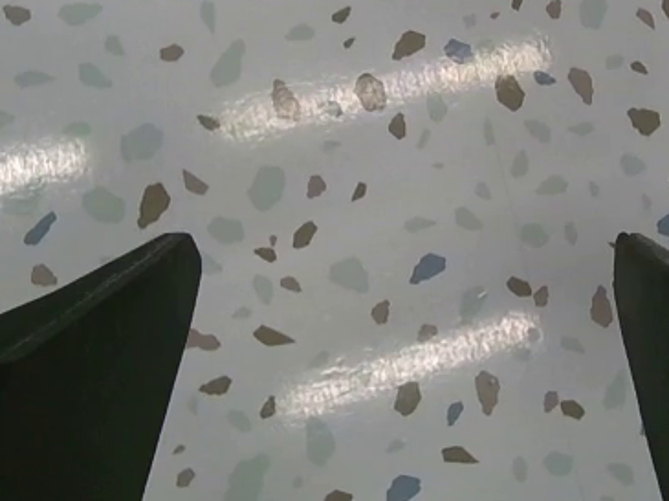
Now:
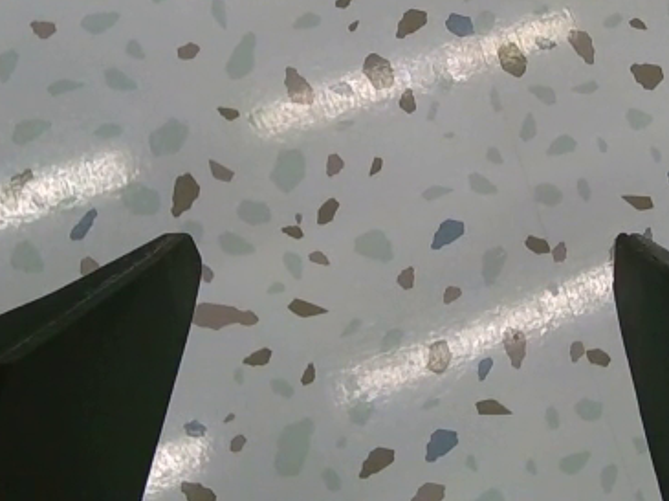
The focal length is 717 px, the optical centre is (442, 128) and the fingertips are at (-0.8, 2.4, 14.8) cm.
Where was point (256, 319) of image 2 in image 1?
[217, 345]
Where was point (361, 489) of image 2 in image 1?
out of view
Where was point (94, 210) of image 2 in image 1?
[53, 214]
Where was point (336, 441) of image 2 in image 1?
[291, 481]
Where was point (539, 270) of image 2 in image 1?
[519, 314]
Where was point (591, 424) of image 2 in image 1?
[559, 479]
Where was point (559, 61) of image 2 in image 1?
[557, 98]
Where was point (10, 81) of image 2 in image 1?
out of view
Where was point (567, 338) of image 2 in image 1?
[541, 387]
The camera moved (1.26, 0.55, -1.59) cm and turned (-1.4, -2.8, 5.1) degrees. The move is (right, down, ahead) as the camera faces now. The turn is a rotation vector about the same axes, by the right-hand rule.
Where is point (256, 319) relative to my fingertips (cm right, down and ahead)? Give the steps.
Same point in image 1: (217, 345)
Lens distortion: small
Without the rotation = (217, 345) rotated by (1.4, 2.8, -5.1) degrees = (275, 340)
Disparity in y = 340 - 319 = 21 px
Pixels from centre = 340 - 128 = 212 px
Depth = (focal length * move down - pixels from centre * move ahead) / disparity = (717 * 0.55 - 212 * (-1.59)) / 21 = (394.35 - (-337.08)) / 21 = 731.43 / 21 = 34.8 cm
Right of the camera = (x - centre x) * depth / focal length = (256 - 442) * 34.8 / 717 = -9.0 cm
Down from the camera = (y - centre y) * depth / focal length = (319 - 128) * 34.8 / 717 = 9.3 cm
From the fingertips = (right, down, depth) - fingertips = (-9.0, 9.3, 34.8) - (-0.8, 2.4, 14.8) = (-8.2, 6.9, 20.0) cm
Is that point where the fingertips would close? no
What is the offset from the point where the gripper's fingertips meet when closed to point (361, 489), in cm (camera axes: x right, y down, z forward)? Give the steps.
Same point in image 1: out of view, so can't triangulate
Depth: about 34.0 cm
Right of the camera = (x - centre x) * depth / focal length = (361 - 442) * 34.0 / 717 = -3.8 cm
Down from the camera = (y - centre y) * depth / focal length = (489 - 128) * 34.0 / 717 = 17.1 cm
From the fingertips = (right, down, depth) - fingertips = (-3.8, 17.1, 34.0) - (-0.8, 2.4, 14.8) = (-3.0, 14.7, 19.2) cm
Is that point where the fingertips would close? no
